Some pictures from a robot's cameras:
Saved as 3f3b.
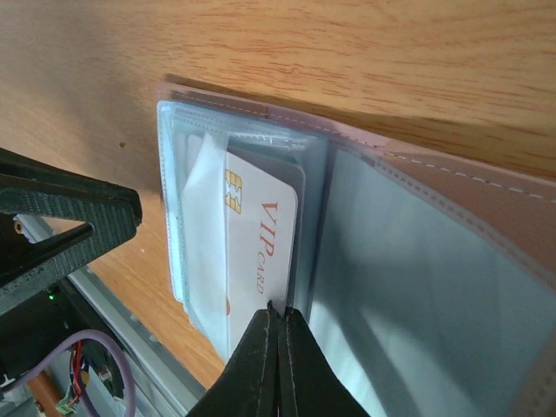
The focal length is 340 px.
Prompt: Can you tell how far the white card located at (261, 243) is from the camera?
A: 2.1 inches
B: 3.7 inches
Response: B

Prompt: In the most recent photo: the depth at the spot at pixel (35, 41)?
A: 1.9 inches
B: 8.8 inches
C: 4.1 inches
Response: B

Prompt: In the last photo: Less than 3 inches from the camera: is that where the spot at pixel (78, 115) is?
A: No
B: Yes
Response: A

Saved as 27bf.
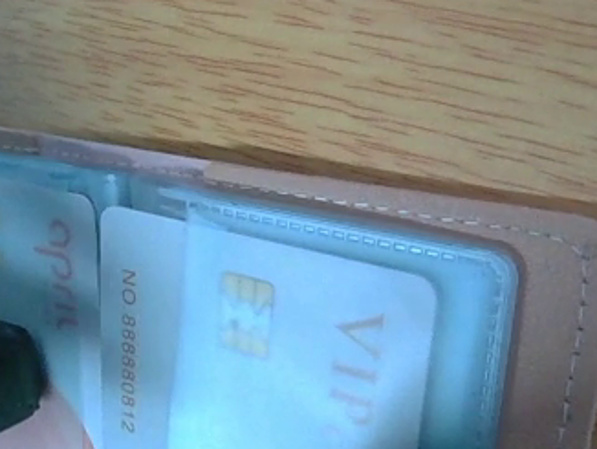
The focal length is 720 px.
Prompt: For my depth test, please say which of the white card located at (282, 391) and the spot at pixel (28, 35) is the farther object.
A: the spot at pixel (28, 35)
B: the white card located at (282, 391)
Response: A

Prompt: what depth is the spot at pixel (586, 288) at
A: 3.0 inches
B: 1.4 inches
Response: A

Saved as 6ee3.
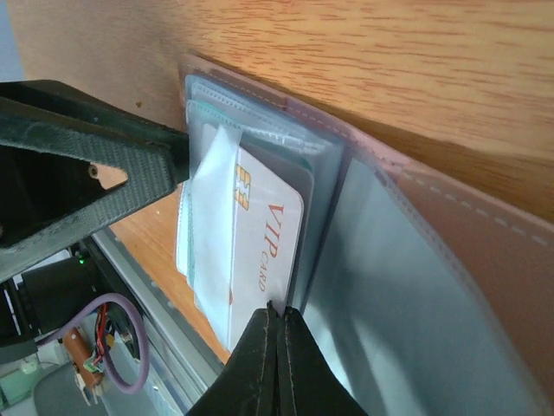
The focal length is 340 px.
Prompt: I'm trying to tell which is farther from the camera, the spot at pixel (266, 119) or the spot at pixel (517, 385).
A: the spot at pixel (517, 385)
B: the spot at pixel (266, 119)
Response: B

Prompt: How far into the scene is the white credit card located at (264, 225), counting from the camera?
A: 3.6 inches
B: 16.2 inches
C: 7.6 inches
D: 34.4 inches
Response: A

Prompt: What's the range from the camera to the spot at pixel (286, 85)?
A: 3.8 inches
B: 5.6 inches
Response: A

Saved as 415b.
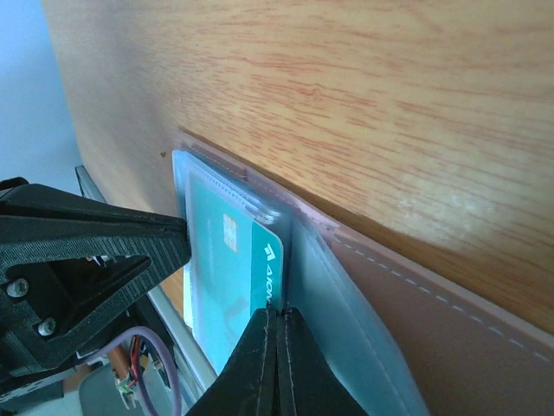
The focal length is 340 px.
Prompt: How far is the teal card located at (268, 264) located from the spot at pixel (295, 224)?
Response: 0.5 inches.

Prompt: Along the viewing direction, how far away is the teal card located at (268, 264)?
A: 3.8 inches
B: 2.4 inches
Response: A

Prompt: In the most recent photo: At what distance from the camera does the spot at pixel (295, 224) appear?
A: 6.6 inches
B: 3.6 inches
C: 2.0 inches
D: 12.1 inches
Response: B

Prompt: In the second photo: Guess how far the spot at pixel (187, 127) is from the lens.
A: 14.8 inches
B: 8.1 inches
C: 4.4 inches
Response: C

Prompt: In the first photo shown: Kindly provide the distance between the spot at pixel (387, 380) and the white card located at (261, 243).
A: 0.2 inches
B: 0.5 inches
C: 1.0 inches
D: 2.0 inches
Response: D

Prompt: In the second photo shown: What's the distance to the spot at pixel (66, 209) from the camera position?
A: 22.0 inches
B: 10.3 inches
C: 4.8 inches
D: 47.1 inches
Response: C

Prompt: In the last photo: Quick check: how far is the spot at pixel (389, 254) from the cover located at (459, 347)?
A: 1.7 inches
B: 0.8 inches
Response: B

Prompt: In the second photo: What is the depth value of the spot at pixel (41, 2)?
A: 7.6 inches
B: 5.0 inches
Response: B

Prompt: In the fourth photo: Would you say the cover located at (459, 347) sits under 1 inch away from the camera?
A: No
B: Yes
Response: A

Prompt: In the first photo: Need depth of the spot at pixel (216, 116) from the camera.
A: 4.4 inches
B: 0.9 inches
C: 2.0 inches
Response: A

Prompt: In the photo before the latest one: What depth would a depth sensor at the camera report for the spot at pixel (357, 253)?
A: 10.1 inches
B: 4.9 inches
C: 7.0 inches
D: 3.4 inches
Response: D

